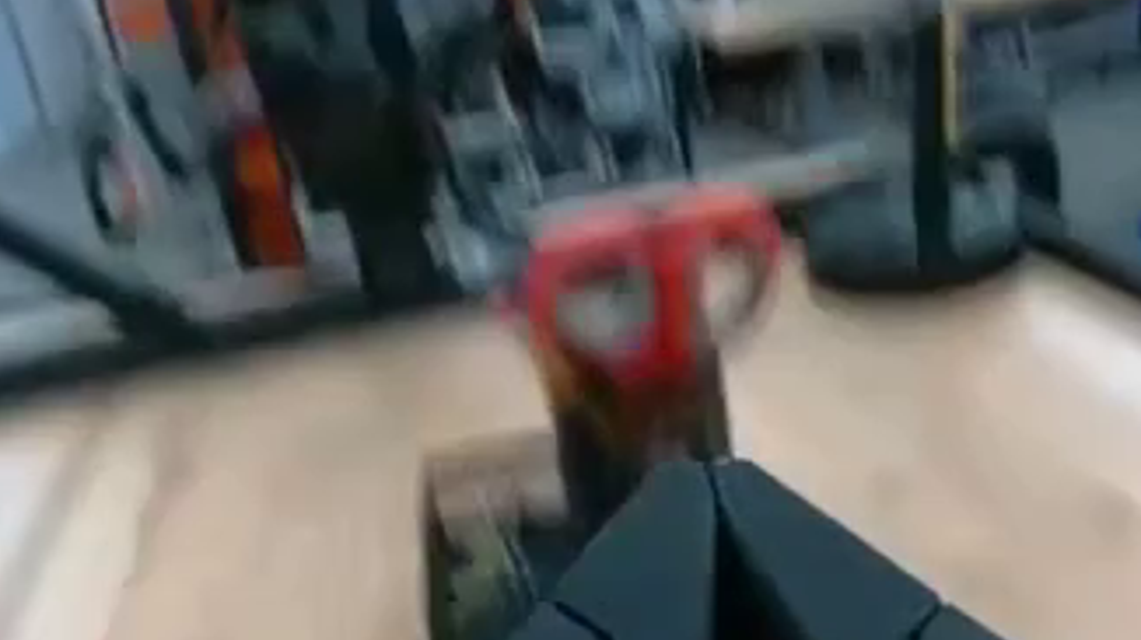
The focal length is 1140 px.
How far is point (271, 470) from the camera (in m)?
0.546
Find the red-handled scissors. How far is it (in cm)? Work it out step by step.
Location: (642, 274)
Endpoints: (527, 319), (774, 268)
Size in the image = √((774 - 527)² + (319 - 268)²) = 252 px
Physical size ≈ 6.9 cm
Distance from the camera = focal length × physical size / size in the image = 1140 × 6.9 / 252 = 31.2 cm
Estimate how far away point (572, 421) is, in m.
0.356
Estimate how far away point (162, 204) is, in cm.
270.9
